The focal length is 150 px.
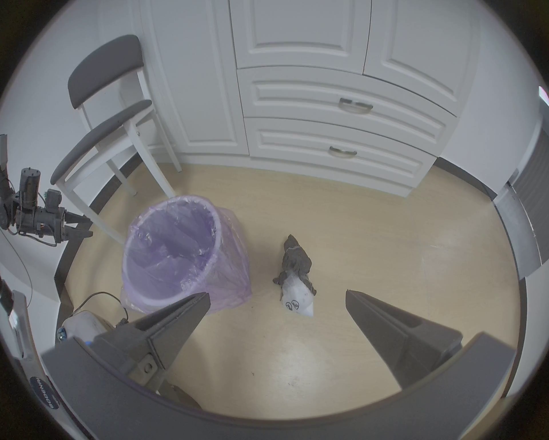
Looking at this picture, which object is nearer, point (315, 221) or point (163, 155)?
point (315, 221)

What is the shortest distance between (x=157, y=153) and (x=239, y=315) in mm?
1043

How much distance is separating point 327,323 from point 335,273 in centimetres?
14.9

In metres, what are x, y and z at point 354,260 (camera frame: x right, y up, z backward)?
(0.263, -0.134, -0.446)

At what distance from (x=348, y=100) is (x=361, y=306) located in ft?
1.81

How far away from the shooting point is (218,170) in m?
0.74

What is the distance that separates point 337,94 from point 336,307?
0.65 metres

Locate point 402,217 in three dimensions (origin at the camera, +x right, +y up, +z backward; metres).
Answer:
(0.570, 0.012, -0.533)

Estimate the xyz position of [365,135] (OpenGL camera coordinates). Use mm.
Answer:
(327, 304, -439)

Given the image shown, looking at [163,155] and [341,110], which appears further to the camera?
[163,155]

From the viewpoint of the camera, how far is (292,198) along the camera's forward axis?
60.7cm

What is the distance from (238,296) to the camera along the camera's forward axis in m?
0.27

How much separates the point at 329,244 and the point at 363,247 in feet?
0.41

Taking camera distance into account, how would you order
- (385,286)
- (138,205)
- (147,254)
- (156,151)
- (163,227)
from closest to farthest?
(147,254) → (163,227) → (385,286) → (138,205) → (156,151)

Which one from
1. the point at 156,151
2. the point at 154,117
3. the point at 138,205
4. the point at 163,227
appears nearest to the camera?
the point at 163,227

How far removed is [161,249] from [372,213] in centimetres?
73.1

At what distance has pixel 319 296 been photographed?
15.41 inches

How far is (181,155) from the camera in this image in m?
0.75

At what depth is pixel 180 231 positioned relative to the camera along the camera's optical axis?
1.136 ft

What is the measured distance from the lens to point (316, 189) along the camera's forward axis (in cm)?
63.3

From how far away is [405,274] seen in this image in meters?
0.40

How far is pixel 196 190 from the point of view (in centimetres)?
66.1
